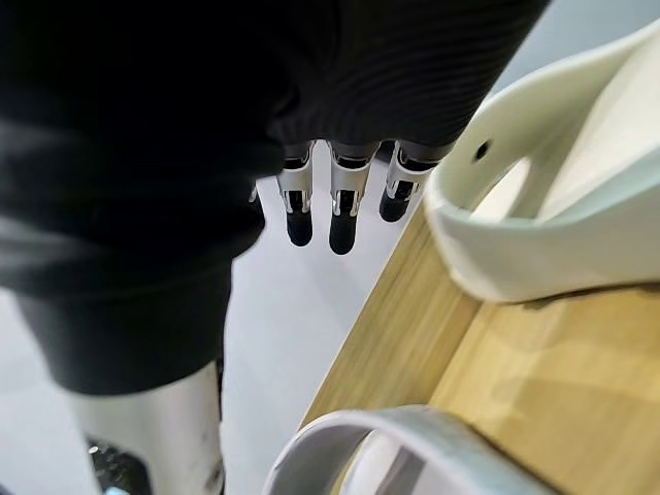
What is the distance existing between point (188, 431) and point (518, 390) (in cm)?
10.3

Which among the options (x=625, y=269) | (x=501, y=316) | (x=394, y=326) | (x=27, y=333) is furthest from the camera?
(x=27, y=333)

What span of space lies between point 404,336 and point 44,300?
9.34 inches

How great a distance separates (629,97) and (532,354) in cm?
11.8

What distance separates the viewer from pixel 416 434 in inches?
3.44

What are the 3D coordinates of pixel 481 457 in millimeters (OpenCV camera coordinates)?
(43, 53, 83)

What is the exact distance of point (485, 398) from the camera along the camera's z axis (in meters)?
0.12

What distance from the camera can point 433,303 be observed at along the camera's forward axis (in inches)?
9.63

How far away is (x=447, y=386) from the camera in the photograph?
20.2 centimetres

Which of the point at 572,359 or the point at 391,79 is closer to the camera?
the point at 391,79

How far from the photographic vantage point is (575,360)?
9.3 cm

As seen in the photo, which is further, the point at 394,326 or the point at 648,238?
the point at 394,326

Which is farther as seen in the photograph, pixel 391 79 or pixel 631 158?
pixel 631 158

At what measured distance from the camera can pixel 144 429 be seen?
5.6 centimetres

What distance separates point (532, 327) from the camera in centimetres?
11.5

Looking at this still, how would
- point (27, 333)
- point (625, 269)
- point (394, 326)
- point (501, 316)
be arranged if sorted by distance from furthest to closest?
point (27, 333), point (394, 326), point (501, 316), point (625, 269)

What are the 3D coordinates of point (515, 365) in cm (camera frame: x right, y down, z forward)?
(7.3, 4.0, 11.7)

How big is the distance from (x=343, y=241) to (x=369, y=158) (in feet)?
0.19

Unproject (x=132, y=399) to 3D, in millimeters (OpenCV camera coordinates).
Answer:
(-32, 24, 53)

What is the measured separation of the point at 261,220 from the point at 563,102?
17.1cm

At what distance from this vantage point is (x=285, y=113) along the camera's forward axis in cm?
5.5

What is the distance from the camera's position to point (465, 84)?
0.06 metres
